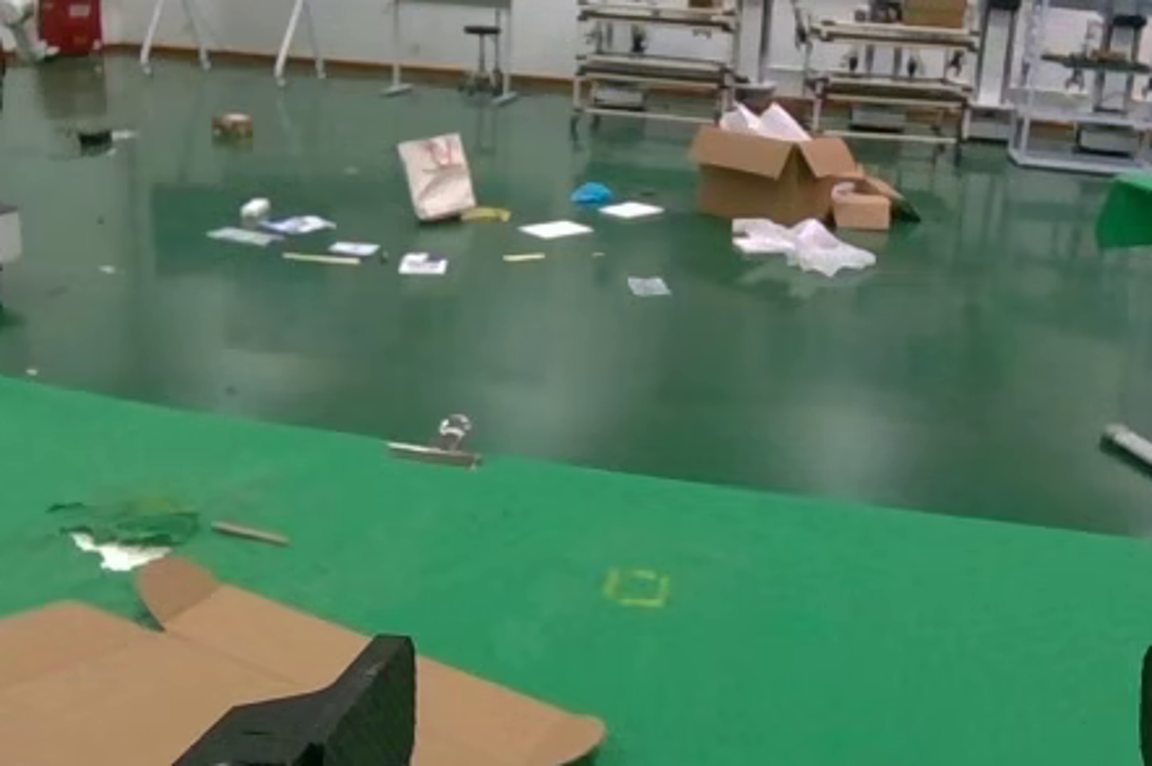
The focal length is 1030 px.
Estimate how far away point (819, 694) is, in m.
0.574
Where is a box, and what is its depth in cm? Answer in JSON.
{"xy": [754, 178], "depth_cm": 453.1}
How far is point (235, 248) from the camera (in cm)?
382.2
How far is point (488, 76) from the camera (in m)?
7.649
